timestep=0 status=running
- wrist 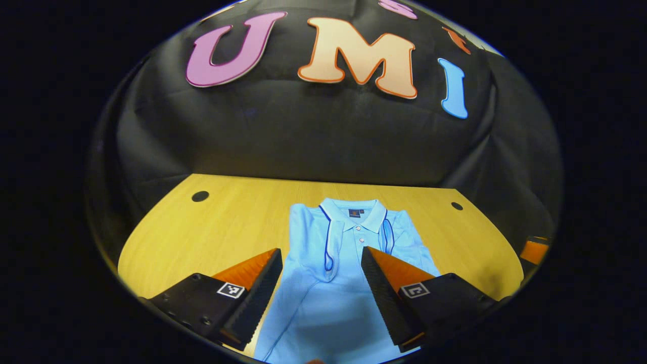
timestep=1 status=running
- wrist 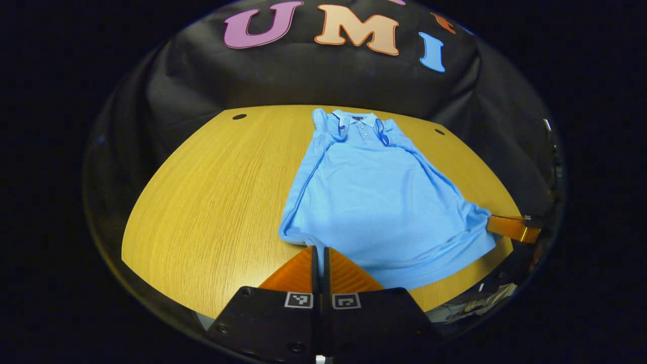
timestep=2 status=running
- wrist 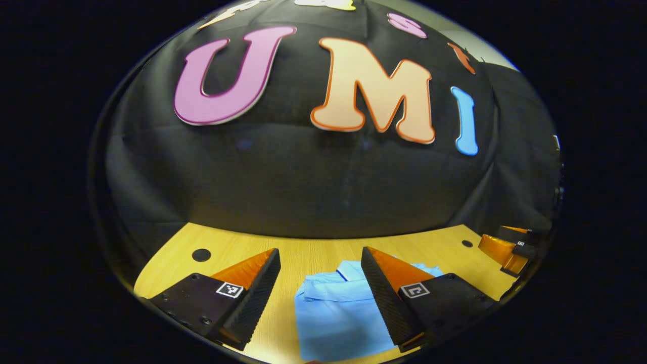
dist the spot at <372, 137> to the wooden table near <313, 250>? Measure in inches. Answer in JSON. {"result_in": 12.8}
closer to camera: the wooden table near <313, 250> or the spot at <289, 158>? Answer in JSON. {"result": "spot at <289, 158>"}
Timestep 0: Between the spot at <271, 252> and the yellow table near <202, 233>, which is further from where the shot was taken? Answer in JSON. {"result": "yellow table near <202, 233>"}
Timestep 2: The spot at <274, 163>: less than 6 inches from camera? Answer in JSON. {"result": false}
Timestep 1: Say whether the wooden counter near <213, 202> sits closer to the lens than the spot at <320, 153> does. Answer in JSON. {"result": true}
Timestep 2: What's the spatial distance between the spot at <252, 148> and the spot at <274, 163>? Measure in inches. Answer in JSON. {"result_in": 2.2}
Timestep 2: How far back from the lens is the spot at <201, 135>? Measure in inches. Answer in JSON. {"result_in": 10.2}
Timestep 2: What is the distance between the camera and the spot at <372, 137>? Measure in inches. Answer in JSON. {"result_in": 12.6}
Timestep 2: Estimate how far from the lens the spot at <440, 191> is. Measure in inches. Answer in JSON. {"result_in": 15.9}
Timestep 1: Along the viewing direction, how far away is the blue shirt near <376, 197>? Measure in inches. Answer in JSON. {"result_in": 9.7}
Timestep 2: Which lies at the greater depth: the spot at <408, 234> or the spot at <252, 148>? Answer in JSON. {"result": "spot at <408, 234>"}
